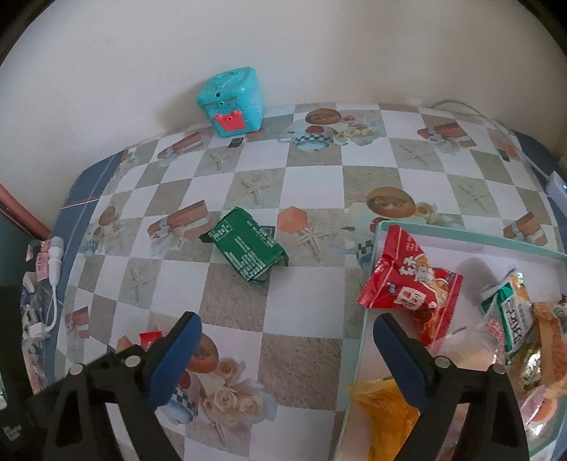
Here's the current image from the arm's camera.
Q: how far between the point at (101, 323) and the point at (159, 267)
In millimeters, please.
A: 127
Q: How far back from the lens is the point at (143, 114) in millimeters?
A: 354
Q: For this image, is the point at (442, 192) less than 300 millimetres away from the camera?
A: yes
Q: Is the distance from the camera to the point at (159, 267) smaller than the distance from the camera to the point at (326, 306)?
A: no
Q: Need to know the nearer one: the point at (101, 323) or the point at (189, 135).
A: point at (101, 323)
